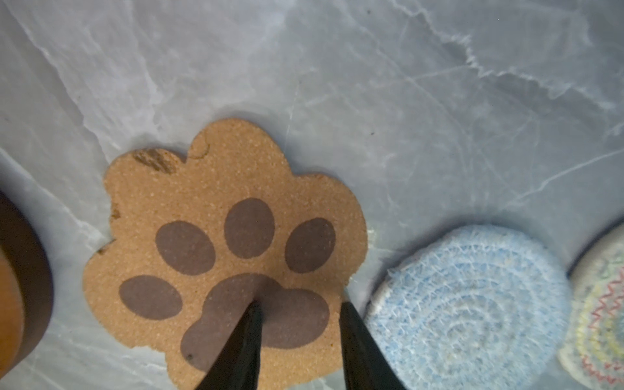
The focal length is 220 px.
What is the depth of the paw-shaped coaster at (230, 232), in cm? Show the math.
Real span ≈ 10.1 cm
Opposite edges: (112, 233), (346, 284)
Span in the image = √((346 - 112)² + (284 - 233)²) = 239 px
Distance = focal length · real span / span in the image = 220 · 10.1 / 239 = 9.3 cm
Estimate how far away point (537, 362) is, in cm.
11.6
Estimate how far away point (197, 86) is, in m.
0.082
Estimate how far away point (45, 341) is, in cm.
10.0
